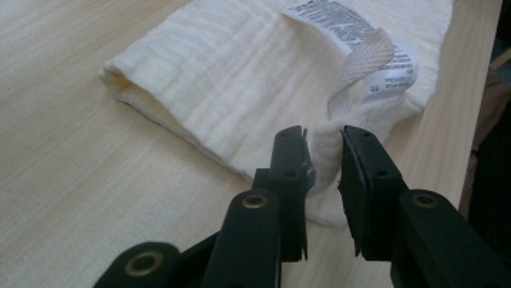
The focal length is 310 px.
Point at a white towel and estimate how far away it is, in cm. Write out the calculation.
Pixel: (227, 74)
Edge pixels: (100, 76), (436, 76)
Size in the image = 436 - 100 = 336 px
Actual size ≈ 18.2 cm
Distance = focal length × actual size / size in the image = 310 × 18.2 / 336 = 16.8 cm
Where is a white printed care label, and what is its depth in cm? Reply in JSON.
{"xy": [320, 12], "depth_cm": 18.8}
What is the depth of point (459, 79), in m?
0.210
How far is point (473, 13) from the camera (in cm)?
25.9
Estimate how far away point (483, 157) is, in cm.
26.0
